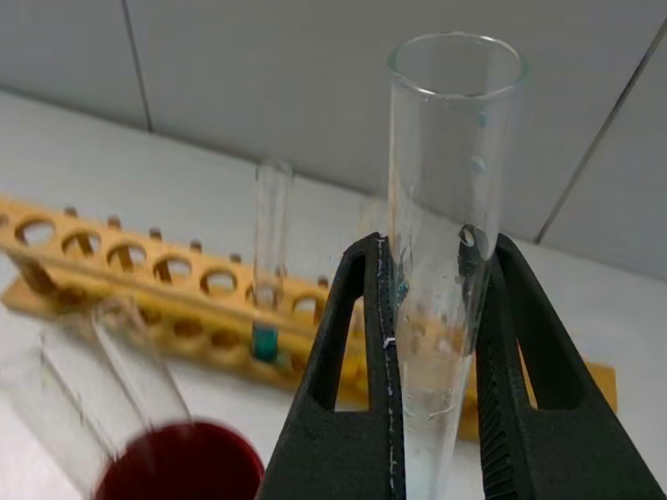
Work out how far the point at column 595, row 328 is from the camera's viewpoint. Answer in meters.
0.438
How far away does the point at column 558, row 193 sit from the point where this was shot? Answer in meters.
0.451
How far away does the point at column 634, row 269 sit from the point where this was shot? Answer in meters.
0.484
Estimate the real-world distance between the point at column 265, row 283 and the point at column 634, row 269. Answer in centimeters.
37.2
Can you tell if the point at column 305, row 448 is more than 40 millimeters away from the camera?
Yes.
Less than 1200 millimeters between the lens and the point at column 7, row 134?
Yes.
